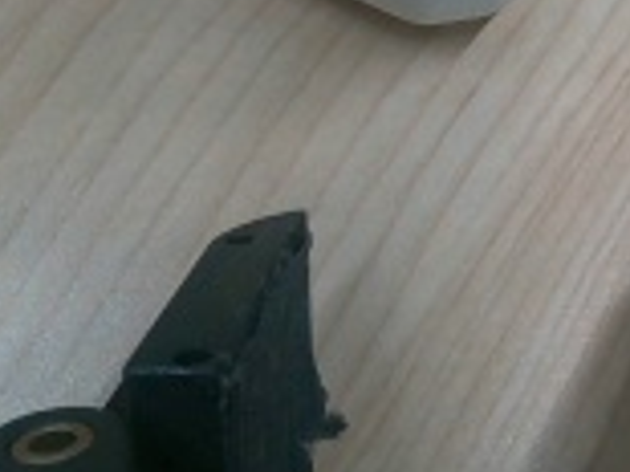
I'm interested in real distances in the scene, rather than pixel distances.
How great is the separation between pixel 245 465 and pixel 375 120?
0.202ft

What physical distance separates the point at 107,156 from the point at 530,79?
2.28 inches

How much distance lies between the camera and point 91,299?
0.115 metres

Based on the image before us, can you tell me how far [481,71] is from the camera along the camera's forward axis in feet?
0.399

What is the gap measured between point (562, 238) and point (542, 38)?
30 mm

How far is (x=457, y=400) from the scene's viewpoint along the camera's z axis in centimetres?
10.5

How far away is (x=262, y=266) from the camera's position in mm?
84

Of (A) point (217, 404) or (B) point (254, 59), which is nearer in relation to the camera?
(A) point (217, 404)

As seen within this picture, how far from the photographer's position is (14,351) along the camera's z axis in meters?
0.113

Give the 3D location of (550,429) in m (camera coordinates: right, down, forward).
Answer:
(0.028, 0.023, 0.103)

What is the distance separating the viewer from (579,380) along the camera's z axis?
105 mm

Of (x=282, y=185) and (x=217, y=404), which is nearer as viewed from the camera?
(x=217, y=404)

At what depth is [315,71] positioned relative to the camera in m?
0.124

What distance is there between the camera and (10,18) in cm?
13.1

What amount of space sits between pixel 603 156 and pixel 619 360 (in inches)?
1.10

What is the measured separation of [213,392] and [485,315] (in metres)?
0.050

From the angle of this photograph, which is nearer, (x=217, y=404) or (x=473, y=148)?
(x=217, y=404)

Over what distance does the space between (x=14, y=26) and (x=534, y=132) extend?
7.4 cm

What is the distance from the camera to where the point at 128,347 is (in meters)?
0.112

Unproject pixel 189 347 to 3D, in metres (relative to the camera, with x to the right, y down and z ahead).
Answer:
(-0.010, 0.009, 0.072)

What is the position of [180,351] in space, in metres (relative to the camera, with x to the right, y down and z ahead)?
(-0.010, 0.009, 0.071)
